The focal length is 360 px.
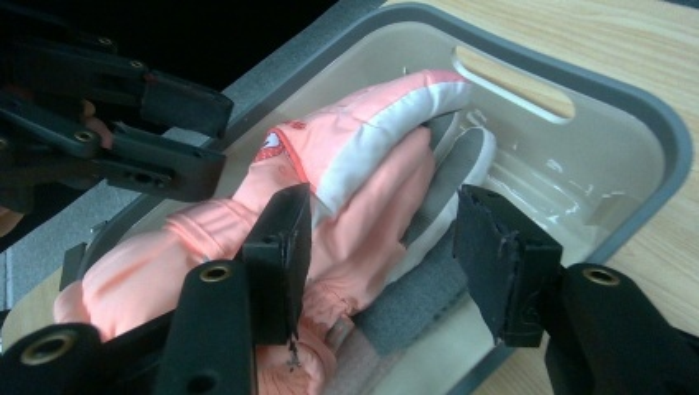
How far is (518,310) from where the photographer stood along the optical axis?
0.076 meters

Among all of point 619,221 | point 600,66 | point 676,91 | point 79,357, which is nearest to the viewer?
point 79,357

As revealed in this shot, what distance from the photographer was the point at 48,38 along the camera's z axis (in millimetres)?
156

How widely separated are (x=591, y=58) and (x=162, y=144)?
0.302m

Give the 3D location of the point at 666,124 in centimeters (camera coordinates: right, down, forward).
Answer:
(12.6, -2.9, 14.1)

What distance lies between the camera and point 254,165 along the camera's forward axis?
0.496 feet

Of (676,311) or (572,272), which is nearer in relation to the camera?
(572,272)

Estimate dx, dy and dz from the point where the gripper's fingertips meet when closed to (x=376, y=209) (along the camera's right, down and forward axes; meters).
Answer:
(0.003, -0.001, 0.045)

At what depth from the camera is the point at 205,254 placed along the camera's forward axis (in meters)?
0.104

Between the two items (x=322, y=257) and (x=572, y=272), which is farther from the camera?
(x=322, y=257)

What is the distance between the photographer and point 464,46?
0.216m

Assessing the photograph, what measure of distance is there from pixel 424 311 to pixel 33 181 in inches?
7.10

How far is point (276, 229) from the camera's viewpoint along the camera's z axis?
0.076m

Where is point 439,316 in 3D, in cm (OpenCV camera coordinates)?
(5.2, 6.9, 20.6)

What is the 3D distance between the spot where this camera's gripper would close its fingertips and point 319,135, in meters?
0.062

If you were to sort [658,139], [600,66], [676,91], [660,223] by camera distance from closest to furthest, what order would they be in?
[658,139] → [660,223] → [676,91] → [600,66]

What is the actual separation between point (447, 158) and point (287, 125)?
0.096 metres

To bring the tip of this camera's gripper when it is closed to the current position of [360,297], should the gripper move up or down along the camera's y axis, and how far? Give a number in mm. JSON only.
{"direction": "down", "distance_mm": 40}

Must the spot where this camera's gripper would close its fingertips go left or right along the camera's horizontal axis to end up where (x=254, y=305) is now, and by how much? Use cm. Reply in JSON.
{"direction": "left", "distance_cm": 2.8}

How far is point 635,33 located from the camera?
270 mm

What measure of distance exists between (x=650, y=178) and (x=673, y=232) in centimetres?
7.6

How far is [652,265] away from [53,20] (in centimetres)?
32.3

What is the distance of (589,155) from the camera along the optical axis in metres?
0.188

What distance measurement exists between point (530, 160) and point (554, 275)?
182 mm

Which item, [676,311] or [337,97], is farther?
[337,97]

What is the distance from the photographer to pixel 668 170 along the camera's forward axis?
0.138 metres

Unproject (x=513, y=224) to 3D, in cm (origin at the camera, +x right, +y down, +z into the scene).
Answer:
(3.6, 0.6, 7.9)
